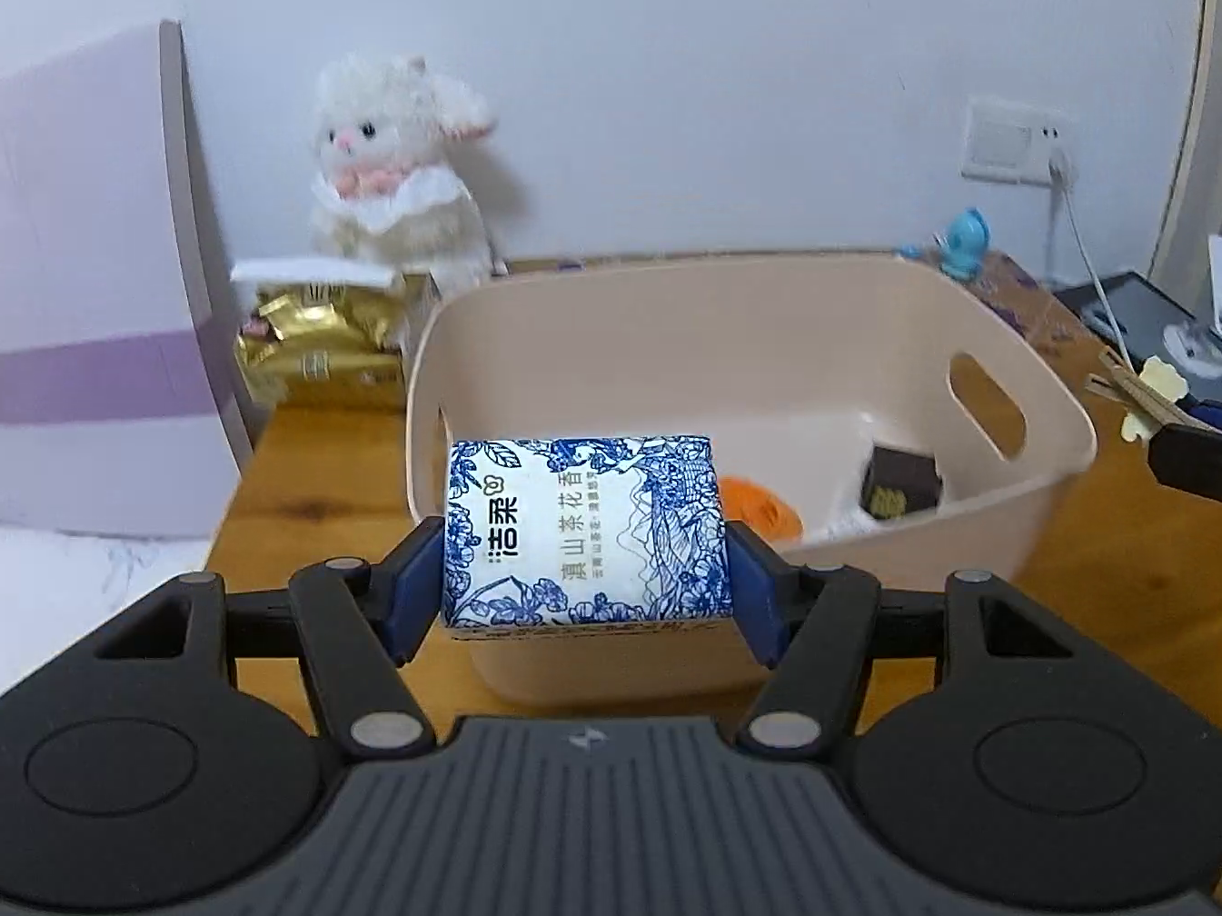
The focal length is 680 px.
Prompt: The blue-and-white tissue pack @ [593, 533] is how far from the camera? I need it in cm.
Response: About 14.1cm.

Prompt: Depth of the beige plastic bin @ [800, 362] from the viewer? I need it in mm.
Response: About 417mm.

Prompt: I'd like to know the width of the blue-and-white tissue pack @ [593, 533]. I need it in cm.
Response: About 5.9cm.

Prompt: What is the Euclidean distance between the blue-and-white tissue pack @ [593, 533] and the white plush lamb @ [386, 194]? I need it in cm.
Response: About 42.8cm.

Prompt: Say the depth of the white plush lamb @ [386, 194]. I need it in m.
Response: About 0.500m.

